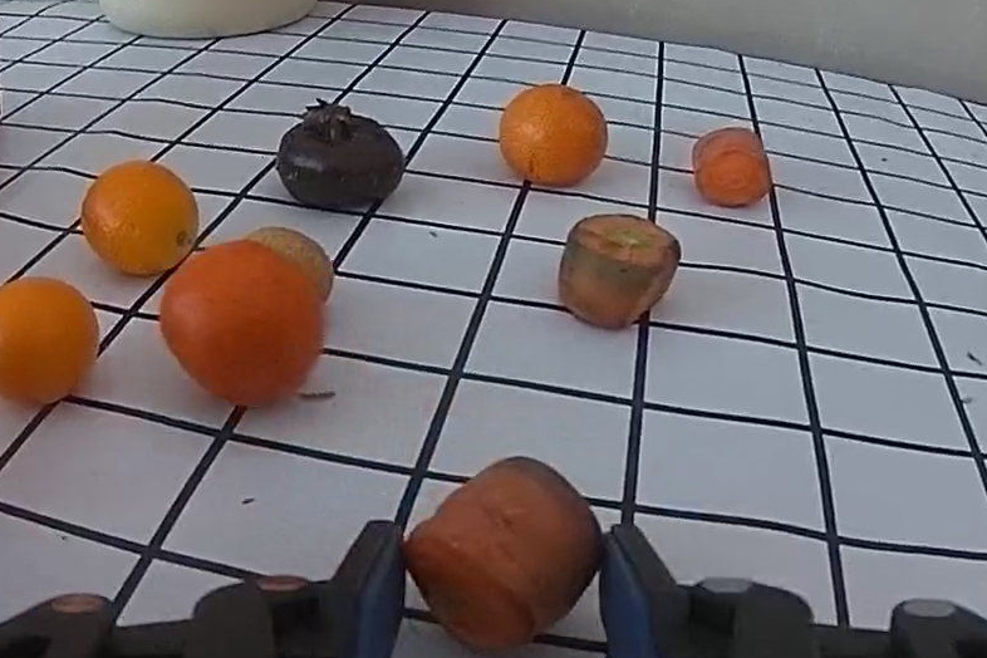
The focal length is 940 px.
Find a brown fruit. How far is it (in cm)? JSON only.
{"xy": [501, 561], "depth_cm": 13.4}
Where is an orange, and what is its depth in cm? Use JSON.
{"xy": [34, 335], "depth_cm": 20.1}
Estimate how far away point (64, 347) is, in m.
0.206
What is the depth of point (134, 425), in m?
0.211
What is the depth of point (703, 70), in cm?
49.8
